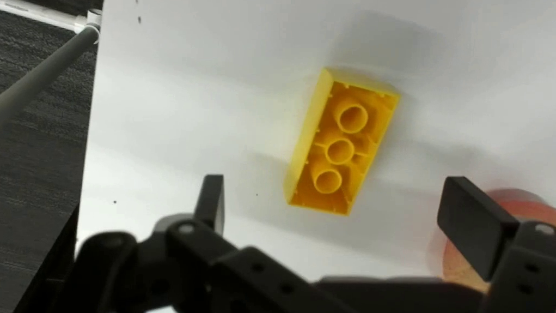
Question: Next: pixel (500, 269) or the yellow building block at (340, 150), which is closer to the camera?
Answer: Pixel (500, 269).

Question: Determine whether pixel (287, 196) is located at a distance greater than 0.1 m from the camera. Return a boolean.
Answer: True

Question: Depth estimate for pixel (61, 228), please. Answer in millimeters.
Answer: 1149 mm.

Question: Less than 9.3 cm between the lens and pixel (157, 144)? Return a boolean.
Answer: False

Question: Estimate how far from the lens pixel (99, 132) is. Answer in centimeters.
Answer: 19.0 cm.

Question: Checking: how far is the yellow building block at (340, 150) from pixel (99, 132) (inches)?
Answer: 4.6 in.

